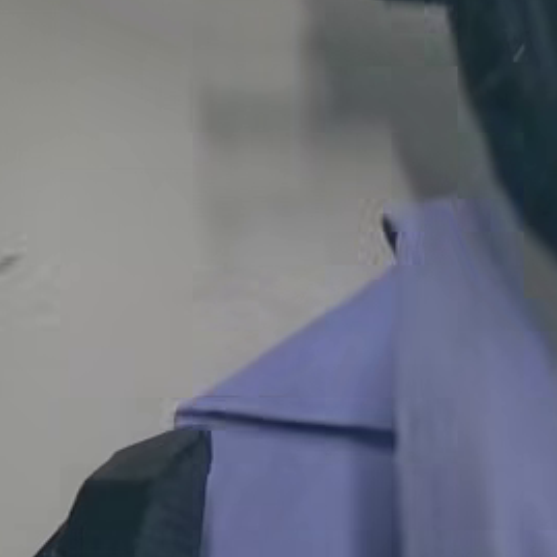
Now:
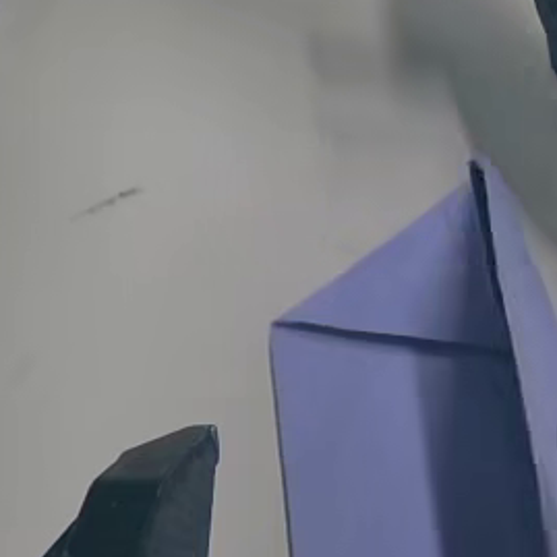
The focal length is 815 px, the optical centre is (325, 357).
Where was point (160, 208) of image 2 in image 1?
[23, 289]
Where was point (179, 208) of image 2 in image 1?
[48, 286]
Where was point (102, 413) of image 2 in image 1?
out of view
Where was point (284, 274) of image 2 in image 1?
[181, 363]
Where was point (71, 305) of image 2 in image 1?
out of view
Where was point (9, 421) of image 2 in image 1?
out of view
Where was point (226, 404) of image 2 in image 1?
hidden
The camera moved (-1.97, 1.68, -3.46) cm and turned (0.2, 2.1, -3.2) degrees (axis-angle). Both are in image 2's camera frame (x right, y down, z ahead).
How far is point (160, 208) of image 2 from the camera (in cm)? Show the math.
In image 1: (23, 289)
Lens distortion: small
Corrected for the turn = (23, 289) rotated by (-0.2, -2.1, 3.2) degrees = (-7, 273)
Disparity in x = -7 - 160 = -167 px
Pixels from centre = -7 - 325 = -332 px
Depth = (focal length * move right - pixels from centre * move ahead) / disparity = (815 * (-1.97) - (-332) * (-3.46)) / (-167) = (-1605.55 - 1148.72) / (-167) = -2754.27 / (-167) = 16.5 cm
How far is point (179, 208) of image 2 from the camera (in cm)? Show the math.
In image 1: (48, 286)
Lens distortion: small
Corrected for the turn = (48, 286) rotated by (-0.2, -2.1, 3.2) degrees = (19, 272)
Disparity in x = 19 - 179 = -160 px
Pixels from centre = 19 - 325 = -306 px
Depth = (focal length * move right - pixels from centre * move ahead) / disparity = (815 * (-1.97) - (-306) * (-3.46)) / (-160) = (-1605.55 - 1058.76) / (-160) = -2664.31 / (-160) = 16.7 cm
